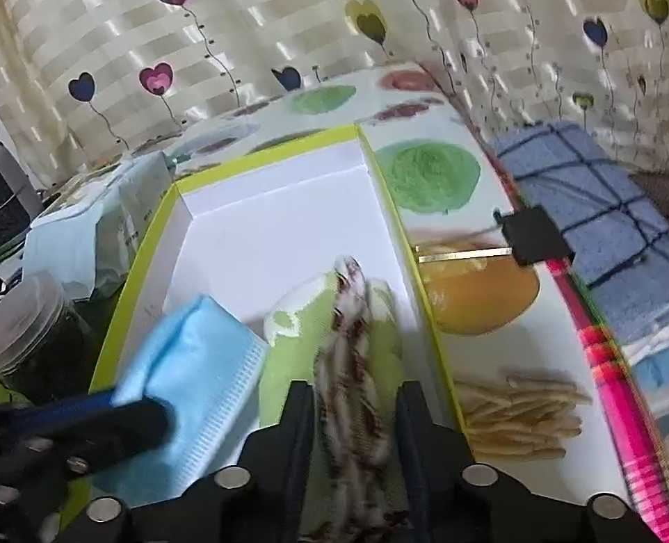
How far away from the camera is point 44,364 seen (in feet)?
0.612

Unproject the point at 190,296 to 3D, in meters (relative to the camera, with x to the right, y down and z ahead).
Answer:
(-0.088, 0.015, 0.252)

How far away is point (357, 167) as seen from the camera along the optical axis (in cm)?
31.3

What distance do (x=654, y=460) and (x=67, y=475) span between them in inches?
7.60

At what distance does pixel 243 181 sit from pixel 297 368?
0.206m

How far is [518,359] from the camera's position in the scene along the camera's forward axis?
16.2cm

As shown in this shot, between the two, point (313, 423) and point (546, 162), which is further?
point (546, 162)

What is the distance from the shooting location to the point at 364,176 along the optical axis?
30.2 cm

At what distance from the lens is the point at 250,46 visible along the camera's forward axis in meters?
0.541

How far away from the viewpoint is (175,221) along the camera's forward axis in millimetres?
299

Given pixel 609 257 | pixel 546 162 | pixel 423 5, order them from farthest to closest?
pixel 546 162, pixel 423 5, pixel 609 257

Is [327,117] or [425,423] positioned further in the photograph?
[327,117]

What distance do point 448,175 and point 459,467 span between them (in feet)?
0.773

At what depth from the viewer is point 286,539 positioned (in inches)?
2.66

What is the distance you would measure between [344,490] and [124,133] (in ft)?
2.108

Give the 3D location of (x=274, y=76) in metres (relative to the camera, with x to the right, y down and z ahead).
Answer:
(-0.088, -0.282, 0.569)

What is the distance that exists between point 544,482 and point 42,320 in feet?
0.782

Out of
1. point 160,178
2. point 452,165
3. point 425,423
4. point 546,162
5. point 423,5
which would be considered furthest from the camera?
point 546,162

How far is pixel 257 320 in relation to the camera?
22.1 cm

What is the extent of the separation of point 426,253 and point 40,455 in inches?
7.92

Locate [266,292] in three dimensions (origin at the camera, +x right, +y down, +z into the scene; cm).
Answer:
(-3.8, 1.1, 23.6)

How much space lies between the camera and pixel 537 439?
13.3 cm

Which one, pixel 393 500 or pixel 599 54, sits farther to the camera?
pixel 599 54
